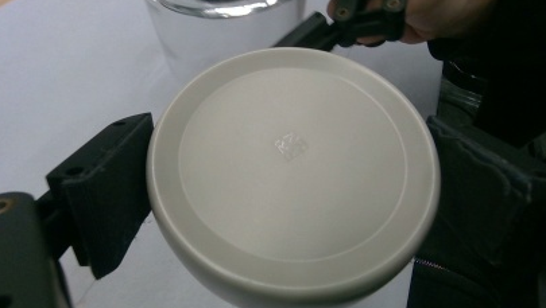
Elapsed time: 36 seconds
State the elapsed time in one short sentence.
The elapsed time is 36 seconds.
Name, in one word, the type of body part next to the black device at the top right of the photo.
Hand
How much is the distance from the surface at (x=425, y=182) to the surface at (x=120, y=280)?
My estimate is 203 mm.
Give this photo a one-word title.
Gripped
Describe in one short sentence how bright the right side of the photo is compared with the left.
The right side is much darker than the left.
